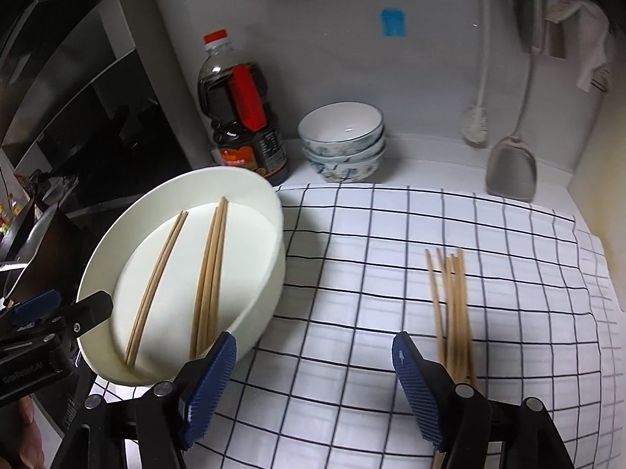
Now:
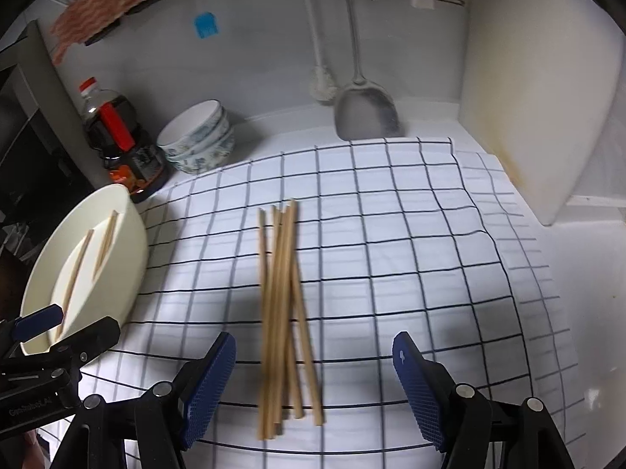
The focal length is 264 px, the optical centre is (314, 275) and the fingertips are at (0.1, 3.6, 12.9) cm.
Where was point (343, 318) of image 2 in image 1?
[502, 378]
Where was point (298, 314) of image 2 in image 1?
[473, 372]
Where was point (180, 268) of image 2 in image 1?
[332, 296]
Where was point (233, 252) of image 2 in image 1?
[400, 292]
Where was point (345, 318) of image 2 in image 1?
[503, 379]
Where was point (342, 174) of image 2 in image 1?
[496, 232]
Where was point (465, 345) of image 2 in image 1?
[570, 407]
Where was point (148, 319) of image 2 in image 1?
[293, 352]
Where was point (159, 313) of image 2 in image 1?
[308, 346]
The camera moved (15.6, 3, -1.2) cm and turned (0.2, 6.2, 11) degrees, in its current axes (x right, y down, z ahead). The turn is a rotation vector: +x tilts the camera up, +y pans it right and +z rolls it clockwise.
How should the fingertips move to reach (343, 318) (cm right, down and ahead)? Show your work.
Same point in image 1: (502, 378)
Lens distortion: too large to triangulate
Depth by eye ≈ 23.0 cm
Right of the camera = (x - centre x) · depth / focal length = (343 - 314) · 23.0 / 264 = 2.5 cm
Down from the camera = (y - centre y) · depth / focal length = (318 - 275) · 23.0 / 264 = 3.7 cm
Offset = (right, down, depth) - fingertips = (2.5, 3.7, 23.0) - (0.1, 3.6, 12.9) = (2.4, 0.1, 10.1) cm
Is that point where the fingertips would close? no
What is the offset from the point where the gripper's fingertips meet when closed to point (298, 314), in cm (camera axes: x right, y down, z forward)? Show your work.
Same point in image 1: (473, 372)
Lens distortion: too large to triangulate
Depth by eye ≈ 23.4 cm
Right of the camera = (x - centre x) · depth / focal length = (298 - 314) · 23.4 / 264 = -1.4 cm
Down from the camera = (y - centre y) · depth / focal length = (314 - 275) · 23.4 / 264 = 3.5 cm
Offset = (right, down, depth) - fingertips = (-1.4, 3.5, 23.4) - (0.1, 3.6, 12.9) = (-1.5, -0.1, 10.5) cm
Is that point where the fingertips would close? no
